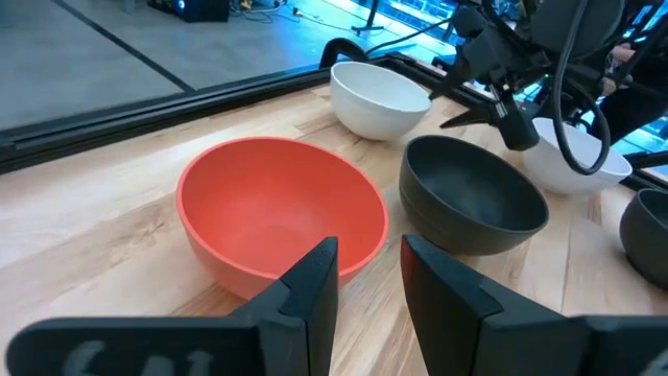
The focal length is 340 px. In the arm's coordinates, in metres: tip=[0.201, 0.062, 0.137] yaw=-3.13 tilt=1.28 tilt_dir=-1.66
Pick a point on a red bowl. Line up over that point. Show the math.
Red bowl: pixel (277, 210)
Where the gripper would land: below the image
Offset right in the image ≈ -0.026 m
Offset up in the image ≈ 0.159 m
Image right, in the arm's axes = (cos(yaw), sin(yaw)) = (cos(-3.13), sin(-3.13)) = (-1.000, -0.012)
Image up, in the arm's axes = (-sin(yaw), cos(yaw)) = (0.012, -1.000)
Move = offset right * image right + offset up * image up = -0.026 * (-1.000, -0.012) + 0.159 * (0.012, -1.000) = (0.028, -0.159) m
New position = tip + move = (0.201, 0.062) + (0.028, -0.159) = (0.229, -0.097) m
Distance to move = sqrt(0.028^2 + (-0.159)^2) = 0.161 m
Lined up already (within 0.02 m)? 0.161 >= 0.02, so no
